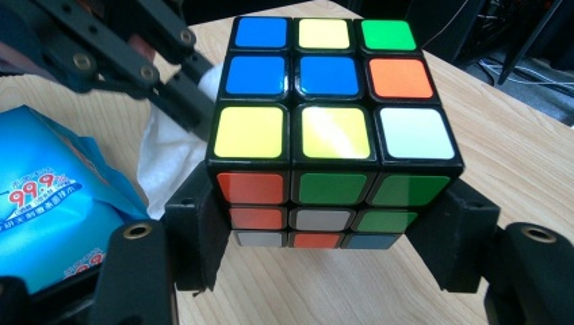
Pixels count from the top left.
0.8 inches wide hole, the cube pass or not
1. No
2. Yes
1. No

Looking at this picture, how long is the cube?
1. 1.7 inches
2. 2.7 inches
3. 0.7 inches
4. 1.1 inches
2. 2.7 inches

